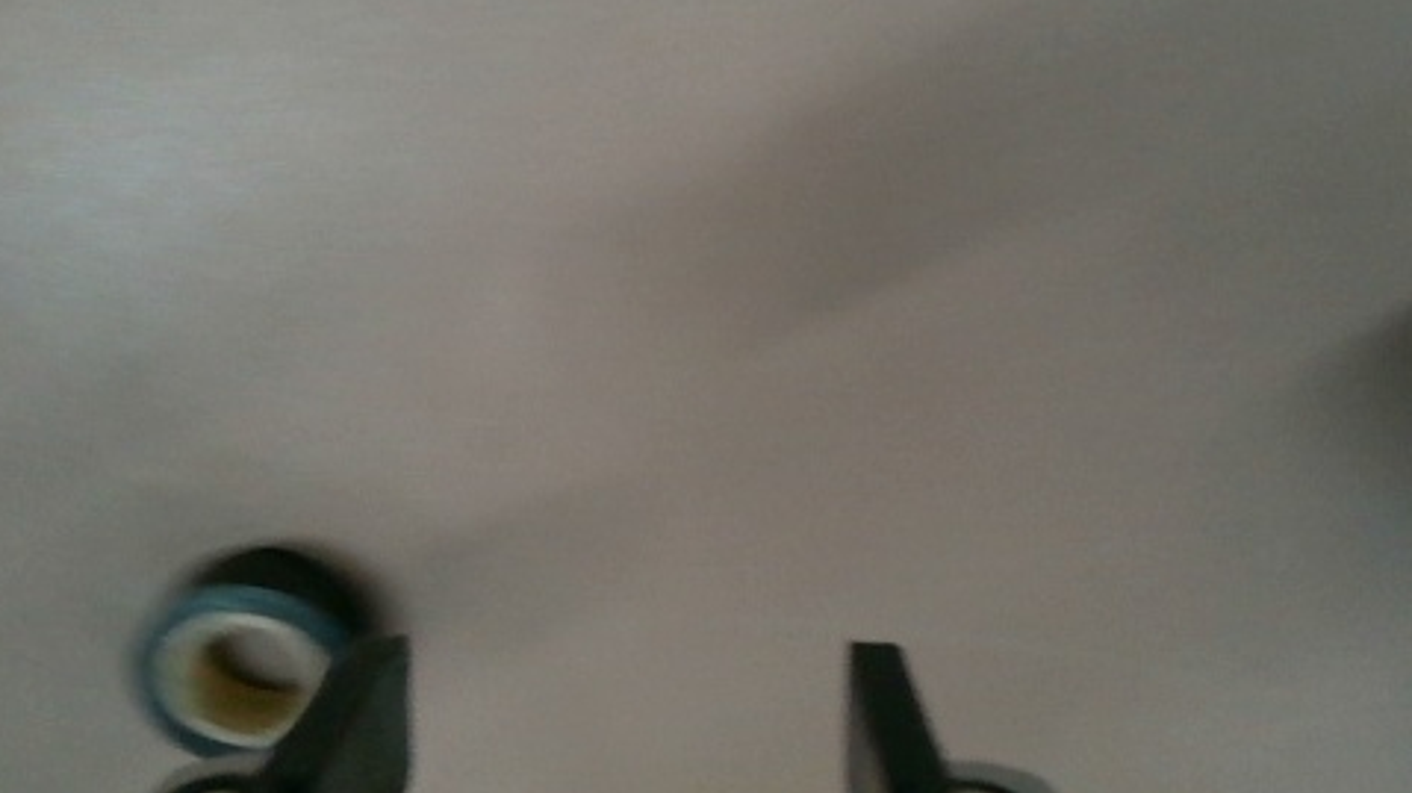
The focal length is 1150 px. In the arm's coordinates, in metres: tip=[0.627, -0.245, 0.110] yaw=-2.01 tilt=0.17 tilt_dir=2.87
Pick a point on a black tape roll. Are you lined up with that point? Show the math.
Black tape roll: at (246, 652)
Where the gripper would land: (638, 449)
Offset right in the image ~ -0.101 m
Offset up in the image ~ -0.052 m
Image right, in the arm's axes = (cos(yaw), sin(yaw)) = (cos(-2.01), sin(-2.01)) = (-0.425, -0.905)
Image up, in the arm's axes = (-sin(yaw), cos(yaw)) = (0.905, -0.425)
Move = offset right * image right + offset up * image up = -0.101 * (-0.425, -0.905) + (-0.052) * (0.905, -0.425) = (-0.004, 0.114) m
New position = tip + move = (0.627, -0.245) + (-0.004, 0.114) = (0.623, -0.131) m
Distance to move = sqrt((-0.004)**2 + 0.114**2) = 0.114 m
Lined up (within 0.02 m)? 0.114 >= 0.02, so no
